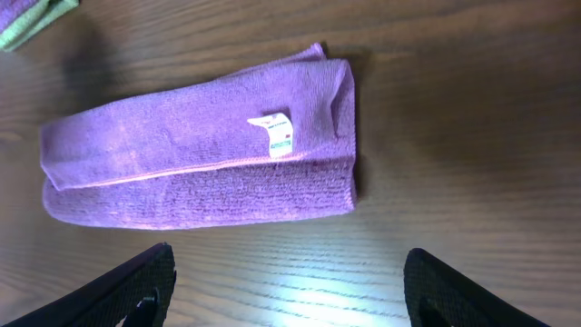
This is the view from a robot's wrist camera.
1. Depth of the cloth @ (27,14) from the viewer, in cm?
33.5 cm.
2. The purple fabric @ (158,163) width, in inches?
4.1 in.
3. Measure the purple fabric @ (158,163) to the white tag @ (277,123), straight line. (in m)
0.107 m.
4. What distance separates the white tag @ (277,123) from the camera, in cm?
19.2 cm.
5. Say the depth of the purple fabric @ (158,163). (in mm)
233 mm.
